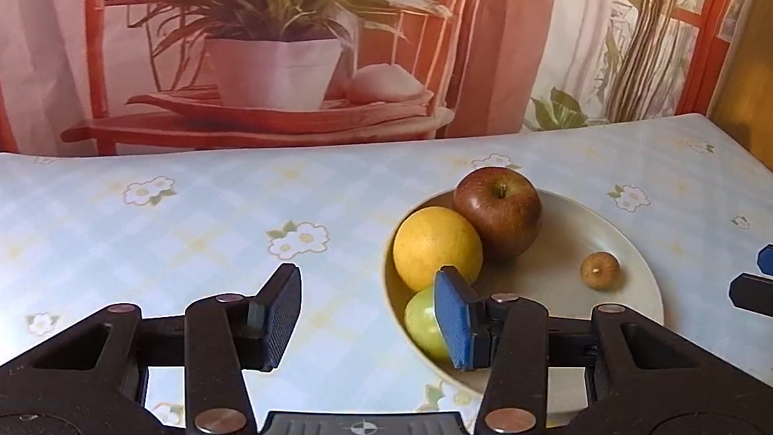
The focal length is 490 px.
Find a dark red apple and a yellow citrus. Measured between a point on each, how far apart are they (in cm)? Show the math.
Dark red apple: at (497, 200), depth: about 29.5 cm
Yellow citrus: at (434, 238), depth: about 27.5 cm
Difference in the image plane: about 4.6 cm
Depth difference = 29.5 - 27.5 = 2.0 cm
Distance = sqrt(difference in the image plane^2 + depth difference^2) = sqrt(4.6^2 + 2.0^2) = 5.0 cm
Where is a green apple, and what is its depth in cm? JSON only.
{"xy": [420, 321], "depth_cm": 24.2}
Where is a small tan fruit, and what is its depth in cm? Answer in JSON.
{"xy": [599, 271], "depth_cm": 29.1}
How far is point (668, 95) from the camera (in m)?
0.61
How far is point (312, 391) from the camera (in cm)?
23.9
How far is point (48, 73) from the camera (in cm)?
41.4
